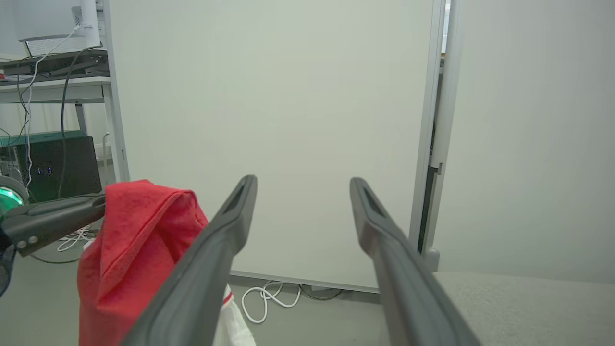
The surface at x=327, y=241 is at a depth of 29.9 in.
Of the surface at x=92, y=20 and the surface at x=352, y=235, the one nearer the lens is the surface at x=352, y=235.
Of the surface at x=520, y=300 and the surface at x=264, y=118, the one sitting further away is the surface at x=264, y=118.
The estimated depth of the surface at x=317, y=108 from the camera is 26.2 in.
